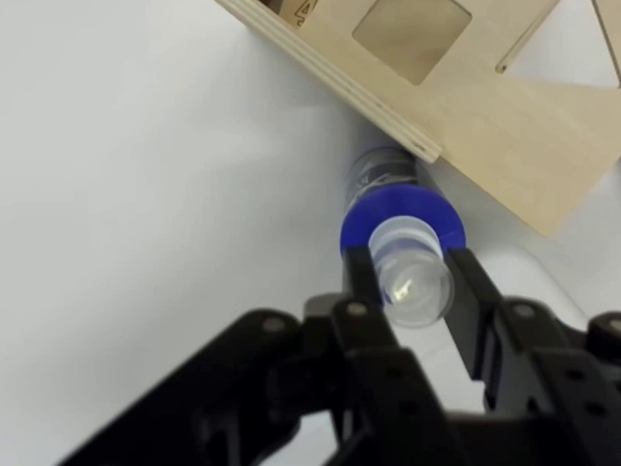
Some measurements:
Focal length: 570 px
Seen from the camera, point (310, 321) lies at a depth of 131mm.
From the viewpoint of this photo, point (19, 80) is 390mm away.
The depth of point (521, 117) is 234mm.
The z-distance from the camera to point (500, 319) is 126mm.
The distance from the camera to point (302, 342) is 122mm.
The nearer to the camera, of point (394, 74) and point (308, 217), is point (394, 74).
